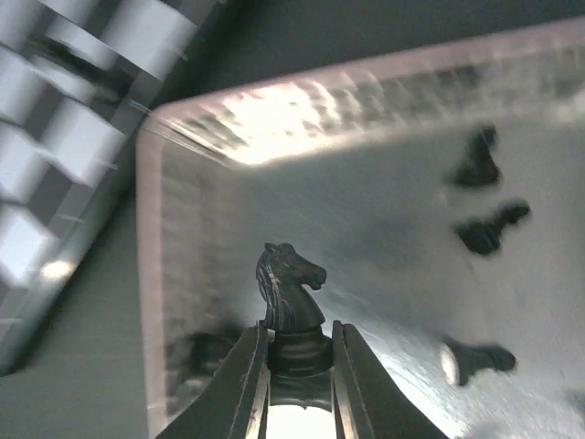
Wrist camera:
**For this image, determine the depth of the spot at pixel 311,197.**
15.6 centimetres

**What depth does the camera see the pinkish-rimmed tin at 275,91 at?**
11.9 centimetres

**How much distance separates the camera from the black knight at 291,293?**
8.5 centimetres

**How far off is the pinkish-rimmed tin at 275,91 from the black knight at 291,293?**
6.9 centimetres

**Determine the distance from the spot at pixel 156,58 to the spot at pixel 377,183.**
11.8 centimetres

